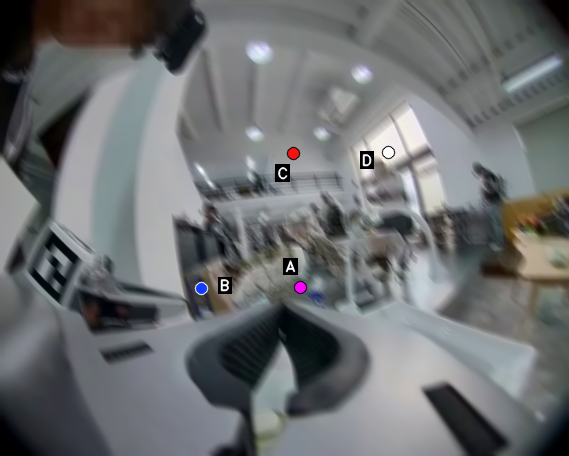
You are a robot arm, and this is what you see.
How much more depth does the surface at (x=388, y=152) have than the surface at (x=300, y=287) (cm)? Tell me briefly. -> by 206 cm
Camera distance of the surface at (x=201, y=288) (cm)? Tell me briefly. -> Estimated at 73 cm.
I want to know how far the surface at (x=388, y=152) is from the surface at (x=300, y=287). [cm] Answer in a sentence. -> They're about 536 cm apart.
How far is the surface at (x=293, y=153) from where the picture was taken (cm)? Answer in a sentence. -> It's about 606 cm away.
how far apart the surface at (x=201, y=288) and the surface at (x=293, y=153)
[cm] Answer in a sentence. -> The distance is about 648 cm.
